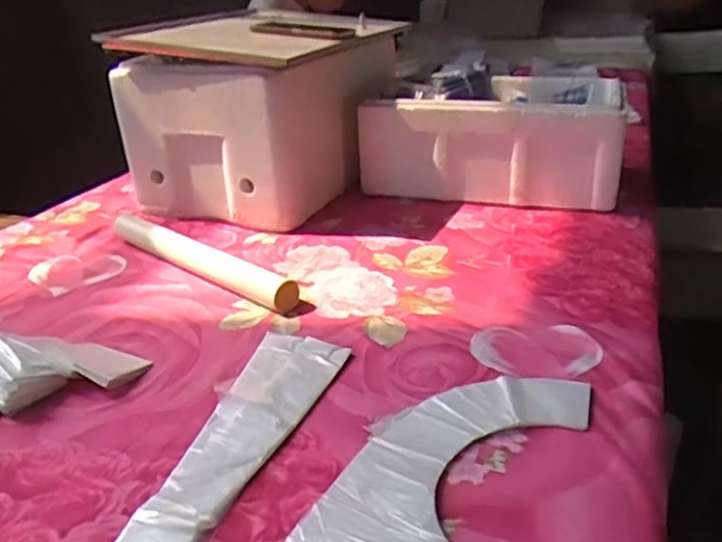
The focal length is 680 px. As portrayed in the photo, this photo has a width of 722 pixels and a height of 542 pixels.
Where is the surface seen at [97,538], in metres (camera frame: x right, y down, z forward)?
(-0.189, 0.192, 0.487)

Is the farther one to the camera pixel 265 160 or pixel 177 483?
pixel 265 160

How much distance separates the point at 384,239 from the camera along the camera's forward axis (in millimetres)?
919

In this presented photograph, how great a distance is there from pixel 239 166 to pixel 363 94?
22.9cm

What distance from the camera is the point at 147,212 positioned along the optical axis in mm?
1039

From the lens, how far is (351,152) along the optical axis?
1037 mm

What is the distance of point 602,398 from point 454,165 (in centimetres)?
48.8

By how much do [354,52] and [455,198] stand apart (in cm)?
26.5

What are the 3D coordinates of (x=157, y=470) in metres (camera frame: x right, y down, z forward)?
(-0.165, 0.161, 0.550)

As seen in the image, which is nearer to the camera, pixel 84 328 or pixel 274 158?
pixel 84 328

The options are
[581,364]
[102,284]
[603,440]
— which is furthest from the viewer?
[102,284]

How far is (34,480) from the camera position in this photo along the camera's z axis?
0.542 meters

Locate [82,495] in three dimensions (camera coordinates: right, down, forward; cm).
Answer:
(-21.6, 17.4, 52.7)

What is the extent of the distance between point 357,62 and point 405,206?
225mm

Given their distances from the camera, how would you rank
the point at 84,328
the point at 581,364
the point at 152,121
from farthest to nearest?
the point at 152,121
the point at 84,328
the point at 581,364

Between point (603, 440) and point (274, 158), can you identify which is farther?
point (274, 158)

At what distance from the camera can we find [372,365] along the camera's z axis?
26.24 inches

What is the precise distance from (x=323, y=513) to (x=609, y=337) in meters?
0.358

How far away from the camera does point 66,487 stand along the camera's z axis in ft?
1.755

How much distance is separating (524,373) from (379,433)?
160 millimetres

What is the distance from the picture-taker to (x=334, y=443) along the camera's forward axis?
568 millimetres

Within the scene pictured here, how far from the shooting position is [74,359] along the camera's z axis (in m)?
0.647

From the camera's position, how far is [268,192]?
93.7 centimetres
